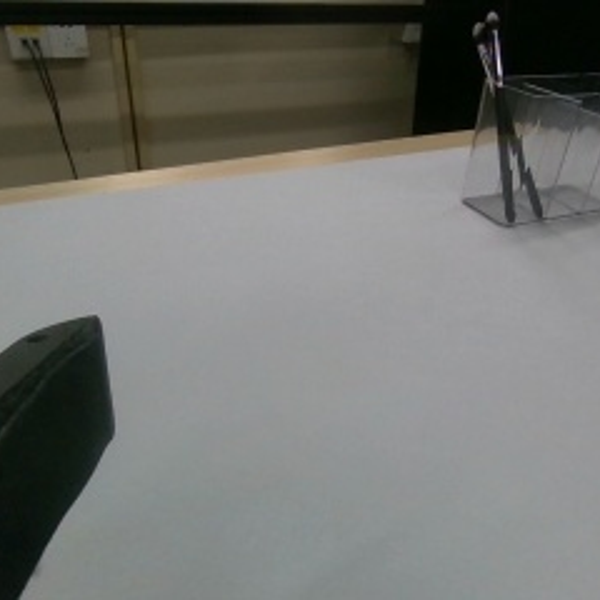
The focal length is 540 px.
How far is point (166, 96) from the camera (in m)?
1.477
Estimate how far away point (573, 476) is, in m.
0.226
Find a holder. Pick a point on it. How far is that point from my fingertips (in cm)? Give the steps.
Where the fingertips would meet: at (359, 336), depth ≈ 11.4 cm
Holder: at (568, 131), depth ≈ 39.5 cm
Ahead = object depth − fingertip depth = 39.5 − 11.4 = 28.1 cm
Right of the fingertips ≈ 17.7 cm
Down from the fingertips ≈ -13.2 cm
Total distance = √(ahead² + right² + down²) = √(28.1² + 17.7² + (-13.2)²) = 35.7 cm
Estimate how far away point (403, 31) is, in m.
1.713
